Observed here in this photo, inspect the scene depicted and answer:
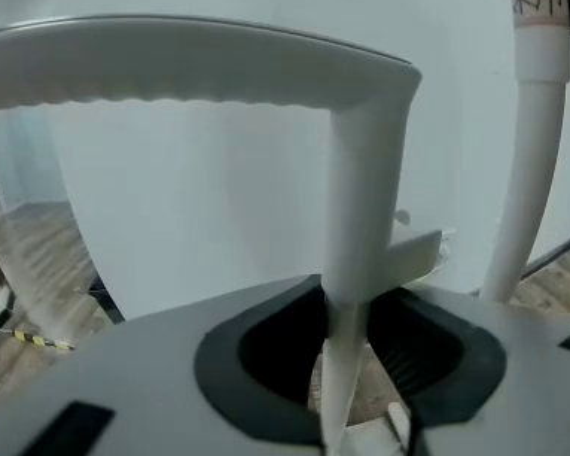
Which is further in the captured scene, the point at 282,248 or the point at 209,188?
the point at 282,248

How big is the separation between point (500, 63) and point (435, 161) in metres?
0.359

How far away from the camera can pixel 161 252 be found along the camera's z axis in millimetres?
583

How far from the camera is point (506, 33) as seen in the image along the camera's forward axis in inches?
10.27

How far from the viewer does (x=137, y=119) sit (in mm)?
425

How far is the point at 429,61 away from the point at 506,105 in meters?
0.307

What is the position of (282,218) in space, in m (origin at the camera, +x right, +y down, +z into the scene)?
(-0.007, -0.022, 0.532)

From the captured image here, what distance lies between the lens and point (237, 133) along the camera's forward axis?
1.437 feet

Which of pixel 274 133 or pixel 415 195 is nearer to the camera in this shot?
pixel 274 133

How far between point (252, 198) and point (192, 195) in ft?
0.440

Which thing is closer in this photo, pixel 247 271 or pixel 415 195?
pixel 415 195

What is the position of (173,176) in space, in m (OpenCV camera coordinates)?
(-0.249, -0.102, 0.485)

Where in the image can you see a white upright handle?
(356, 237)

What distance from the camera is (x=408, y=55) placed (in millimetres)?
338

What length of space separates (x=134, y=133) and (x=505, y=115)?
959mm

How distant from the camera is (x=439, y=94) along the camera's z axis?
14.78 inches

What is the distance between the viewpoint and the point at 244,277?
61.7cm

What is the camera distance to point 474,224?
1.822 ft
